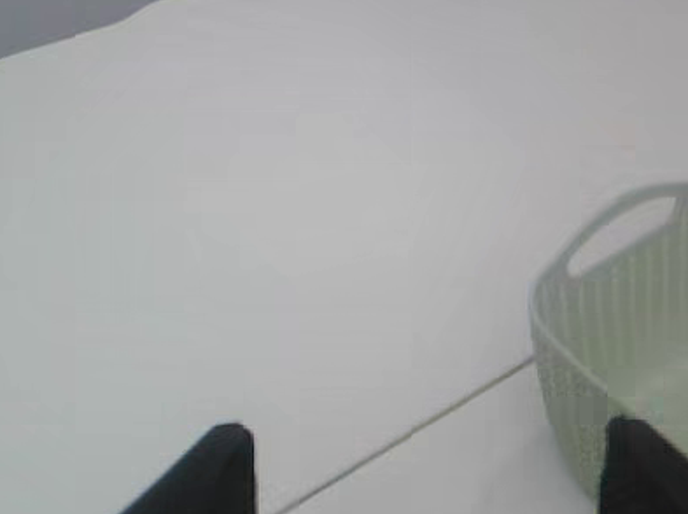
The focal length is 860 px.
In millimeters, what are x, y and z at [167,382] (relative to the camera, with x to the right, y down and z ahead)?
(-89, 63, 445)

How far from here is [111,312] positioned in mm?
496

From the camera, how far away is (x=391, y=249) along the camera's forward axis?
0.507 metres

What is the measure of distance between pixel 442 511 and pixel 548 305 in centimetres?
9.9

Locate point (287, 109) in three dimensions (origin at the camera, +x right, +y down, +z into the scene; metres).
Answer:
(-0.042, -0.113, 0.661)

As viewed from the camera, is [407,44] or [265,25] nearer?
[407,44]

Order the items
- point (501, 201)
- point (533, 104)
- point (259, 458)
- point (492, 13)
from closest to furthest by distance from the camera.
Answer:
point (259, 458) → point (501, 201) → point (533, 104) → point (492, 13)

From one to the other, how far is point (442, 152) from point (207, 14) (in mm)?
354

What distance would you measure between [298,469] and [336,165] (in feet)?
0.838

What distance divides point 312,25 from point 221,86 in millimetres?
127

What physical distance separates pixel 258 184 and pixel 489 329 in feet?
0.692

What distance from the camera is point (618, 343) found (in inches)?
14.90

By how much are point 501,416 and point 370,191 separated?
20.9 cm

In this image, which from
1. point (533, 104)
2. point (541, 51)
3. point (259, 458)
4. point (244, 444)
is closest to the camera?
point (244, 444)

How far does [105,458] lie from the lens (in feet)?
1.347

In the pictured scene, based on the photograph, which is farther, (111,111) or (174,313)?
(111,111)

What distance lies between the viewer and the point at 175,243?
540 mm

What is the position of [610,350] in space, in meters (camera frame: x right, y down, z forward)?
(0.118, 0.042, 0.376)

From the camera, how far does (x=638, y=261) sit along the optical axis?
0.364 metres

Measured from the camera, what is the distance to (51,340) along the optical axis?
0.484 metres

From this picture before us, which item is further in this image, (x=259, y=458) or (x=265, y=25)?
(x=265, y=25)

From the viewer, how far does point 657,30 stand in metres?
0.690

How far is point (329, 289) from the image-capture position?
48.5cm
